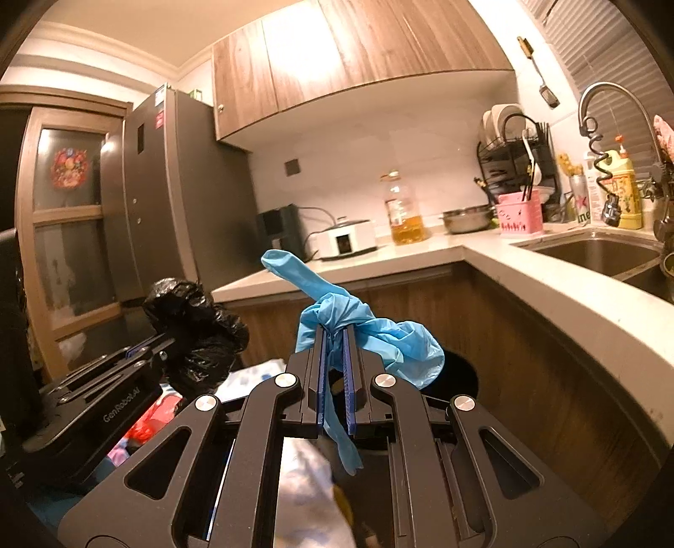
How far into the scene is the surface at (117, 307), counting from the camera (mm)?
About 1072 millimetres.
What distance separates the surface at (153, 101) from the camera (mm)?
About 768 millimetres.
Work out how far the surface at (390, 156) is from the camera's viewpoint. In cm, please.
About 125.2 centimetres.
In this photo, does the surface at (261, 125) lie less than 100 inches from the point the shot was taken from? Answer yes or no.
Yes.
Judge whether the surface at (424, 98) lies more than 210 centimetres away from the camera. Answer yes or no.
No.
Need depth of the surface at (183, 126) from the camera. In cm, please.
About 88.0 centimetres.
